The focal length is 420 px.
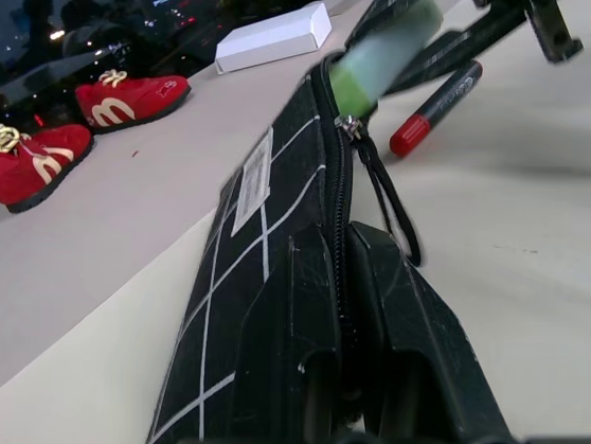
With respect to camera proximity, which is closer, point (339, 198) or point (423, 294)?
point (423, 294)

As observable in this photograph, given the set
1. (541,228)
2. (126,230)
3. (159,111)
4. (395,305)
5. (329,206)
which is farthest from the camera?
(159,111)

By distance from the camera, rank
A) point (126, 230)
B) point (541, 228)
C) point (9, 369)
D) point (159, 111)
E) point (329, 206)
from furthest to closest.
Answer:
point (159, 111) → point (126, 230) → point (9, 369) → point (541, 228) → point (329, 206)

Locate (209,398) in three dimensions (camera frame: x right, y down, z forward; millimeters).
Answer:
(-26, 53, 124)

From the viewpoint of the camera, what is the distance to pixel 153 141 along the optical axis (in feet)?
1.661

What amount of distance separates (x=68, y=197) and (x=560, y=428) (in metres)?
0.476

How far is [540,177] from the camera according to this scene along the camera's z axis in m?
0.226

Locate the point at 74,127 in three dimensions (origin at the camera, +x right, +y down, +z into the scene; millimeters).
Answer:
(-296, -127, 559)

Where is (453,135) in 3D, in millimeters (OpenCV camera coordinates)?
(111, -61, 290)

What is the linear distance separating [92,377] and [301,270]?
0.669 feet

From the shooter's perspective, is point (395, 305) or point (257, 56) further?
point (257, 56)

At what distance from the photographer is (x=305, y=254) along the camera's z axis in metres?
0.078

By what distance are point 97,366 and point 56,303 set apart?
9.1 centimetres

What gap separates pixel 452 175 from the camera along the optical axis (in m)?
0.255

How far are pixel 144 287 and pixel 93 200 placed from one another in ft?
0.642

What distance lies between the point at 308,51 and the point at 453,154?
37.6 centimetres

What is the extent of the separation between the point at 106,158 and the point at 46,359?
12.71 inches

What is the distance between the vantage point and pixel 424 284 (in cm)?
7.3

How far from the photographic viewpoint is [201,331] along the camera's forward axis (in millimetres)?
154

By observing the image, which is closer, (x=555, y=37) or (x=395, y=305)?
(x=395, y=305)

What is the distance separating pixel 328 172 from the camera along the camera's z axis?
124mm

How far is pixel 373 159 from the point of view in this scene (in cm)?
17.2

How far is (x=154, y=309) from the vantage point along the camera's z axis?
254 millimetres
